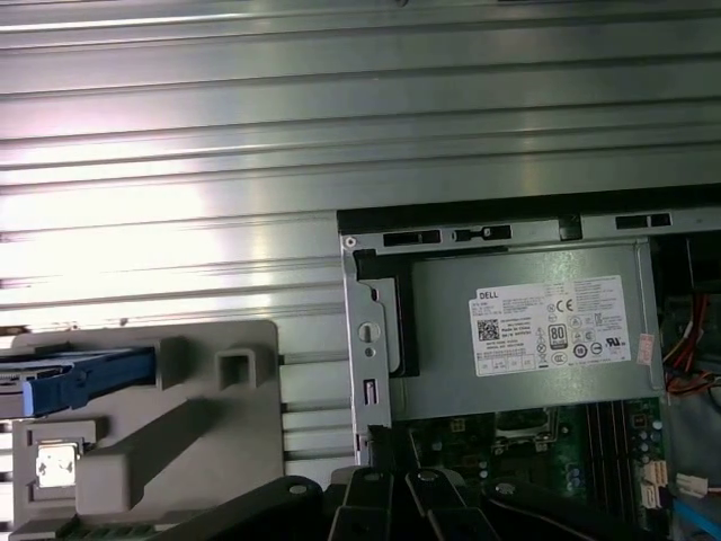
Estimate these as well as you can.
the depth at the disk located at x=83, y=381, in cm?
roughly 24.3 cm
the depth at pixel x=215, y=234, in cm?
roughly 37.6 cm
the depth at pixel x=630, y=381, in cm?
roughly 21.7 cm
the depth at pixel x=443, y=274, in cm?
roughly 21.7 cm
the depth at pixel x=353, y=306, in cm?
roughly 20.1 cm
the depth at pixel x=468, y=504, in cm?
roughly 9.9 cm
